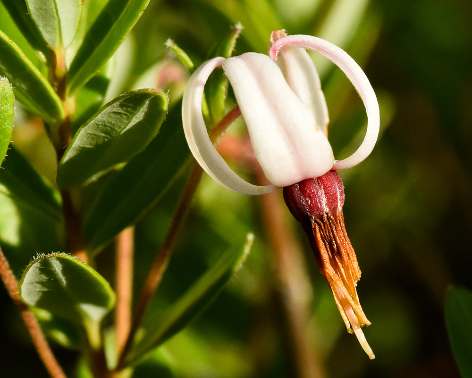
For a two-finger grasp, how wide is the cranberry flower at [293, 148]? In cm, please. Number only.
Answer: 0.7
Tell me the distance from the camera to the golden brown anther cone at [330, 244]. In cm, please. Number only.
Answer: 3.5
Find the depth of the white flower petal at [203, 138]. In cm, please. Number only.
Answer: 3.4
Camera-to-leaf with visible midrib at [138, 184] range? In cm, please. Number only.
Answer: 3.9
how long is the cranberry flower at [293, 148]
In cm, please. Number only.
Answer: 1.4
